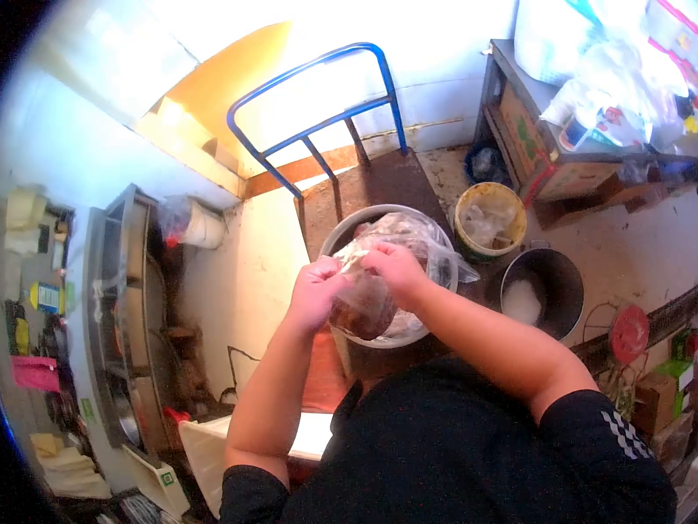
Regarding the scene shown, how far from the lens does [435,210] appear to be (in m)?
1.164

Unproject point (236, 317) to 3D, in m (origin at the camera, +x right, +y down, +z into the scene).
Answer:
(-0.762, 0.368, 1.666)

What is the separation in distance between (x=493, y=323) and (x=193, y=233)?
1.782 meters

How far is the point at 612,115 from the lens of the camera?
0.360 m

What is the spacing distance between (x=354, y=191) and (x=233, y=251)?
38.23 inches

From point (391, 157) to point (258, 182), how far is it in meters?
1.055

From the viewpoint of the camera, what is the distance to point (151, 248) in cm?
146.3

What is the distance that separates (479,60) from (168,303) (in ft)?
7.492

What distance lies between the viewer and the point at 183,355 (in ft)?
5.119

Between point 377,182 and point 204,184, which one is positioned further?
point 204,184

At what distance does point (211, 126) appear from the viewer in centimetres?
201.6

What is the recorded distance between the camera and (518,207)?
930 mm

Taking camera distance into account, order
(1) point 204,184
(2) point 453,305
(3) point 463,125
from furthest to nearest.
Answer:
1. (1) point 204,184
2. (3) point 463,125
3. (2) point 453,305

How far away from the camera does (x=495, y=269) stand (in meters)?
1.210

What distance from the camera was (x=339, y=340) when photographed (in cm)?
113.6

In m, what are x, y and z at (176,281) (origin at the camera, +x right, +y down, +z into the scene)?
(-1.265, 0.140, 1.653)

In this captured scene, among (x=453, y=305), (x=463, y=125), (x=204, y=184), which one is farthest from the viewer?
(x=204, y=184)

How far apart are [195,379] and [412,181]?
1.841m

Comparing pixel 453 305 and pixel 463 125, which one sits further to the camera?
pixel 463 125

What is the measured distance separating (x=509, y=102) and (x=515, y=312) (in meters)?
1.067

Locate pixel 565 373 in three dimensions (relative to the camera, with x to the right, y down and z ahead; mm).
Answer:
(255, 138, 224)

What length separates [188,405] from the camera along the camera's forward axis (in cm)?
137.8
